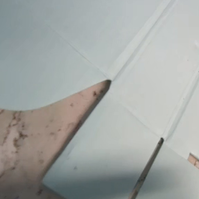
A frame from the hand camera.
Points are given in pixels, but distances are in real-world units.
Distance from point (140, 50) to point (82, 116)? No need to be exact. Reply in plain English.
Close to 2 inches.
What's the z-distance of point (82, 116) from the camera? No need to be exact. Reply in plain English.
Around 4 inches.
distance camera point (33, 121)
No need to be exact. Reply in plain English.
Its depth is about 4 inches.
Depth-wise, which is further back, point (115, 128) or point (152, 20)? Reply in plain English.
Point (152, 20) is deeper.
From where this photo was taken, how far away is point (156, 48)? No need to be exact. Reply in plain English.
That's 5 inches.
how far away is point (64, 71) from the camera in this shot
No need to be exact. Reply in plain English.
5 inches.
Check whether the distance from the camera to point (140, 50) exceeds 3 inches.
Yes
